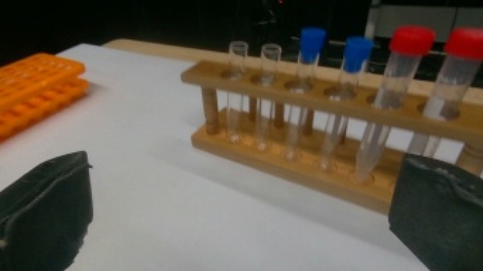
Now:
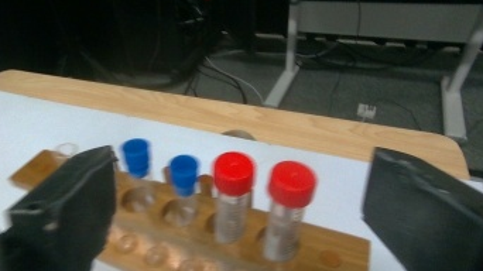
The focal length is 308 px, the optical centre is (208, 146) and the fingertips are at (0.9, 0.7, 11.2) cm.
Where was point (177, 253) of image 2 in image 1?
[310, 154]
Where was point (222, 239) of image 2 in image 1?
[382, 108]
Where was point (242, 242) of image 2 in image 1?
[402, 110]
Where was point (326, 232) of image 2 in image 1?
out of view
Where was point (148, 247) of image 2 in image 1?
[281, 150]
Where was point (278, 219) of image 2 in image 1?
[446, 83]
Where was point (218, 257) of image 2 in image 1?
[377, 120]
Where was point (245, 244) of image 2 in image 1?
[405, 111]
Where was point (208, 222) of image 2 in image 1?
[367, 98]
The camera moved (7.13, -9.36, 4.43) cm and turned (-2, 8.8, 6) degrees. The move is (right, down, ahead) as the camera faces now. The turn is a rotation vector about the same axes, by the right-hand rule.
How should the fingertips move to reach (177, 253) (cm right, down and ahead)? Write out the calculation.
In image 1: (310, 154)
Lens distortion: small
Corrected for the turn = (310, 154) rotated by (2, -8.8, -6) degrees = (259, 135)
Disparity in y = 135 - 253 = -118 px
Pixels from centre = 135 - 146 = -11 px
Depth = (focal length · move down - pixels from centre · move ahead) / disparity = (308 · (-9.36) - (-11) · 4.43) / (-118) = (-2882.88 - (-48.73)) / (-118) = -2834.15 / (-118) = 24.0 cm
Right of the camera = (x - centre x) · depth / focal length = (177 - 208) · 24.0 / 308 = -2.4 cm
Down from the camera = (y - centre y) · depth / focal length = (253 - 146) · 24.0 / 308 = 8.3 cm
From the fingertips = (right, down, depth) - fingertips = (-2.4, 8.3, 24.0) - (0.9, 0.7, 11.2) = (-3.3, 7.6, 12.8) cm
Is that point where the fingertips would close? no
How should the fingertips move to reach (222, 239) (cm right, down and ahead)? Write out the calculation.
In image 1: (382, 108)
Lens distortion: small
Corrected for the turn = (382, 108) rotated by (2, -8.8, -6) degrees = (320, 86)
Disparity in y = 86 - 239 = -153 px
Pixels from centre = 86 - 146 = -60 px
Depth = (focal length · move down - pixels from centre · move ahead) / disparity = (308 · (-9.36) - (-60) · 4.43) / (-153) = (-2882.88 - (-265.8)) / (-153) = -2617.08 / (-153) = 17.1 cm
Right of the camera = (x - centre x) · depth / focal length = (222 - 208) · 17.1 / 308 = 0.8 cm
Down from the camera = (y - centre y) · depth / focal length = (239 - 146) · 17.1 / 308 = 5.2 cm
From the fingertips = (right, down, depth) - fingertips = (0.8, 5.2, 17.1) - (0.9, 0.7, 11.2) = (-0.1, 4.5, 5.9) cm
Is that point where the fingertips would close? no
